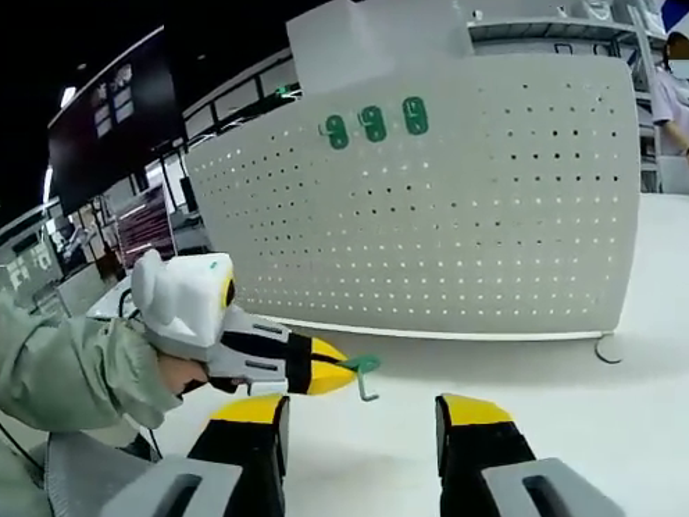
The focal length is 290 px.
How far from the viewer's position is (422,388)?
0.338 meters

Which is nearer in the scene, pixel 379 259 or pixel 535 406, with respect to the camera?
pixel 535 406

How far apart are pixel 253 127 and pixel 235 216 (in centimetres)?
16.8

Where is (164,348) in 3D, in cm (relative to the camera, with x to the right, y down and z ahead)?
(-13.6, 6.7, 18.4)

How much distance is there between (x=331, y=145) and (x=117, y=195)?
504.6 centimetres

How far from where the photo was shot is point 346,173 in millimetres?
365

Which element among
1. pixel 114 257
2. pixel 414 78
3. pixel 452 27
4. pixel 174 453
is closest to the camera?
pixel 414 78

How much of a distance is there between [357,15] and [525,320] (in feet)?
9.938

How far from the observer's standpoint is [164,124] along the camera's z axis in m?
0.561

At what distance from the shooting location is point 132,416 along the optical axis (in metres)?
0.173

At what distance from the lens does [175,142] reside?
57.9 centimetres

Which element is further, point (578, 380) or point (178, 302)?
point (578, 380)

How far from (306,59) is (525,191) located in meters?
2.987

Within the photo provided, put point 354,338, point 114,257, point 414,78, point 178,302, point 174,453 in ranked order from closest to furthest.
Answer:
point 178,302
point 414,78
point 174,453
point 354,338
point 114,257

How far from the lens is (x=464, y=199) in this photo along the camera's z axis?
0.314 meters

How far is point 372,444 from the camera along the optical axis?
281 millimetres

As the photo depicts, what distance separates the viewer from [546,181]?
25.9 centimetres

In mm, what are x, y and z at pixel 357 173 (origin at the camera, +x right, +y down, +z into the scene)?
(16, -107, 359)

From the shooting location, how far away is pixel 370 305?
44.8 centimetres

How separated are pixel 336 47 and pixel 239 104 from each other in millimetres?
2067

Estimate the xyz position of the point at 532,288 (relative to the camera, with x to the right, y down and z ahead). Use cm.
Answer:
(24.0, 3.8, 32.0)

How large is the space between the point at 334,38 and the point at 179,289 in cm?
303.3

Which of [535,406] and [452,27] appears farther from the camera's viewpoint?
[452,27]
